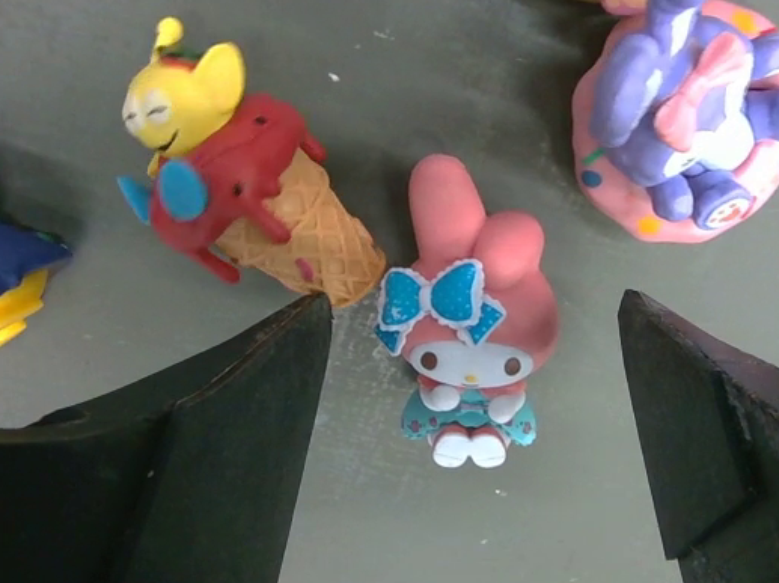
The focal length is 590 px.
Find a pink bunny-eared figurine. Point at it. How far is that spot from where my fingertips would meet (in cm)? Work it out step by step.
Where the fingertips would meet: at (472, 309), depth ≈ 14.9 cm
Pink bunny-eared figurine: at (469, 314), depth ≈ 12.9 cm
Ahead = object depth - fingertip depth = 12.9 - 14.9 = -2.0 cm
Right of the fingertips ≈ -0.1 cm
Down from the fingertips ≈ -0.1 cm
Straight-line distance = √(ahead² + right² + down²) = √((-2.0)² + (-0.1)² + (-0.1)²) = 2.0 cm
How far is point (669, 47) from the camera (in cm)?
10.1
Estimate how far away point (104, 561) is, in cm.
6.4
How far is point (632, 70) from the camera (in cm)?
7.9
